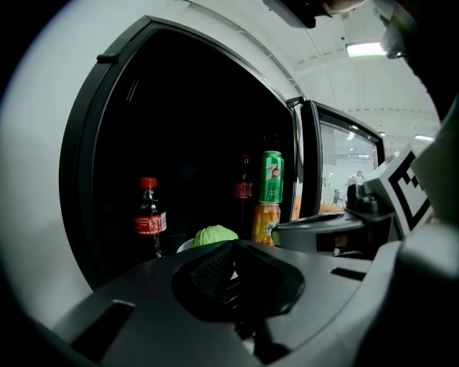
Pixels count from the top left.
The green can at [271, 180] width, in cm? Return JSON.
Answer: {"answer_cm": 4.7}
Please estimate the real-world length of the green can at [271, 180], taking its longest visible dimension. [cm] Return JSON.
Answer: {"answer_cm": 10.2}
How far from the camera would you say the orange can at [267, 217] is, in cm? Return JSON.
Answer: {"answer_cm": 21.1}
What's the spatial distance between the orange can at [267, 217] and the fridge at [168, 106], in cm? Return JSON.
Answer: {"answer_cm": 30.8}
